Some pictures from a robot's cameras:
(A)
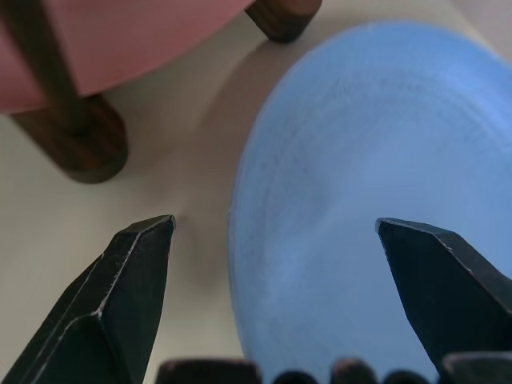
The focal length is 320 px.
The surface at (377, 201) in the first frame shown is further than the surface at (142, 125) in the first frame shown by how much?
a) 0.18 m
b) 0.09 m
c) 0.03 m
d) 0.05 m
c
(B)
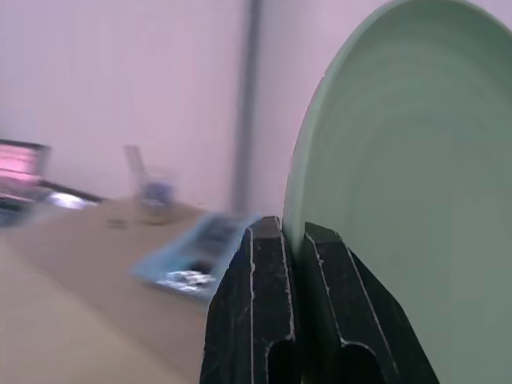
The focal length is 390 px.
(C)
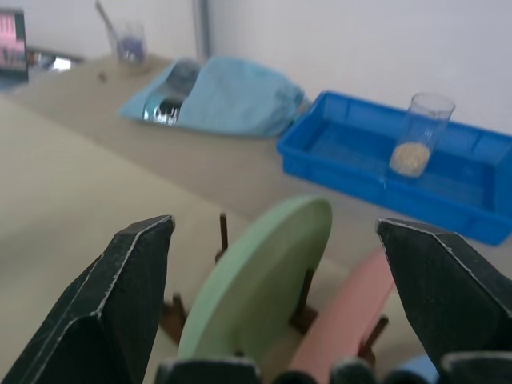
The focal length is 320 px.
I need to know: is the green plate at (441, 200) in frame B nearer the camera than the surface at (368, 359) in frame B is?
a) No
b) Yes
a
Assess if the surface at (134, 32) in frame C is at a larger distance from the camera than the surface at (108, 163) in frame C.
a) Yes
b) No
a
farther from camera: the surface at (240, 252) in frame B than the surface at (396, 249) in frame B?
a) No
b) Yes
a
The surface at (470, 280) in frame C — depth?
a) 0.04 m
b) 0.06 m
b
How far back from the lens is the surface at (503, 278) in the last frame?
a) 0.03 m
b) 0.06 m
b
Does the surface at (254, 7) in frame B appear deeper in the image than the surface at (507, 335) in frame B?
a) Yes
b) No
a
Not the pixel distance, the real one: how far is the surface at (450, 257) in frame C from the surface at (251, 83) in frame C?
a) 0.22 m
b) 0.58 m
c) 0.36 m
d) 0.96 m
b
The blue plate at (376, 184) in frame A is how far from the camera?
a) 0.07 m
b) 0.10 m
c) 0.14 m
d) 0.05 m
c
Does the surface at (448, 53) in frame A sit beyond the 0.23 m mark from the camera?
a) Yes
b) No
b
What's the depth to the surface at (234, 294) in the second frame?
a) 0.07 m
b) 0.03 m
a
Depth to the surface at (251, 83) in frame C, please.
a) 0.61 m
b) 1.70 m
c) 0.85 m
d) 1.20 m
a
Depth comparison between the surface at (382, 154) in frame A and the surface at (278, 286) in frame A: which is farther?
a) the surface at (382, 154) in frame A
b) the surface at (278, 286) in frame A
a
